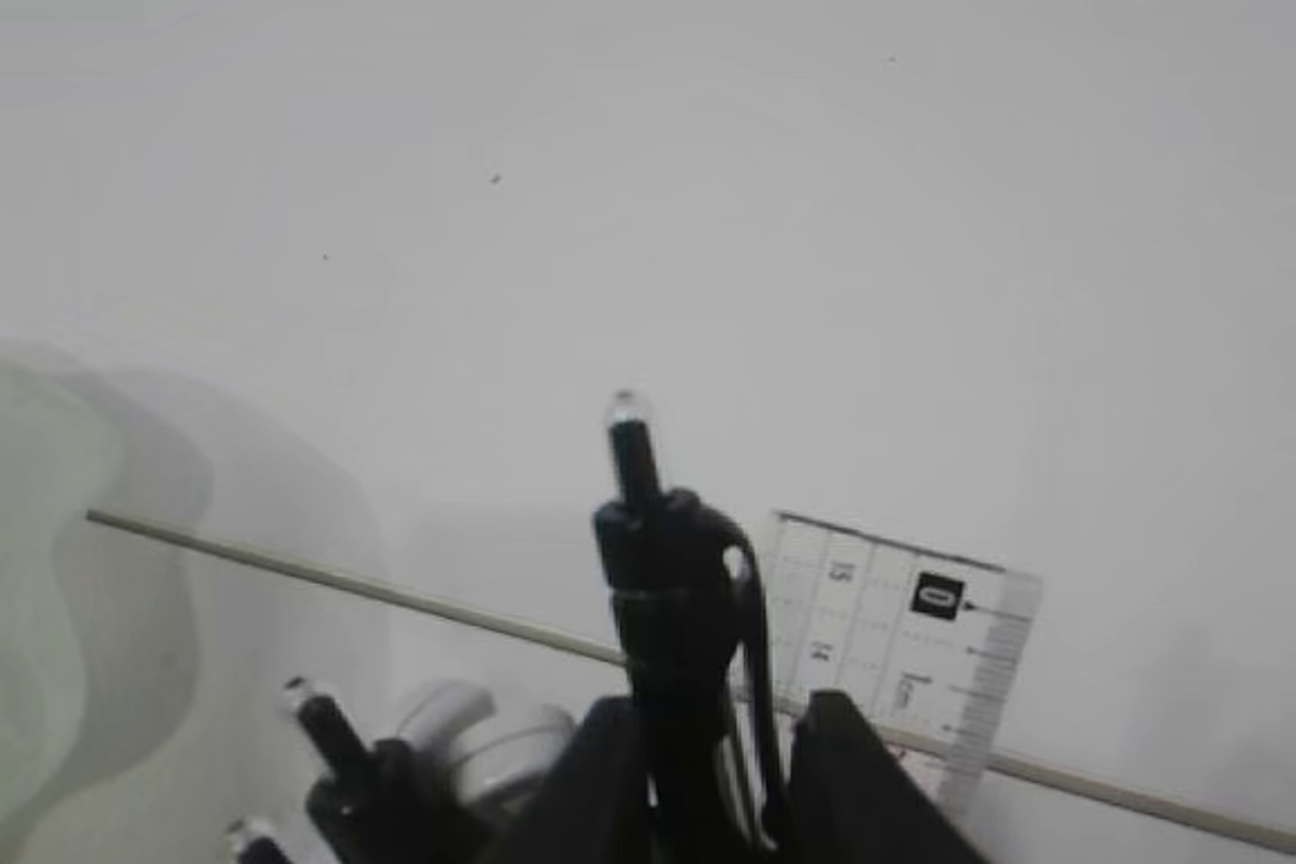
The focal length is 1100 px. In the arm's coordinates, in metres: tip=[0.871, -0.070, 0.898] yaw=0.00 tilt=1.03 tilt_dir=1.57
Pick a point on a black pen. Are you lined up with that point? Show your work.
Black pen: at (661, 571)
Where the gripper would land if it went straight down: (713, 726)
Gap right in the image ≈ -0.005 m
Gap up in the image ≈ 0.006 m
Image right, in the arm's axes = (cos(yaw), sin(yaw)) = (cos(0.00), sin(0.00)) = (1.000, 0.000)
Image up, in the arm's axes = (-sin(yaw), cos(yaw)) = (0.000, 1.000)
Move = gap right · image right + gap up · image up = -0.005 · (1.000, 0.000) + 0.006 · (0.000, 1.000) = (-0.005, 0.006) m
New position = tip + move = (0.871, -0.070) + (-0.005, 0.006) = (0.866, -0.064) m
Distance to move = √((-0.005)² + 0.006²) = 0.008 m
Lined up (within 0.02 m)? 0.008 < 0.02, so yes
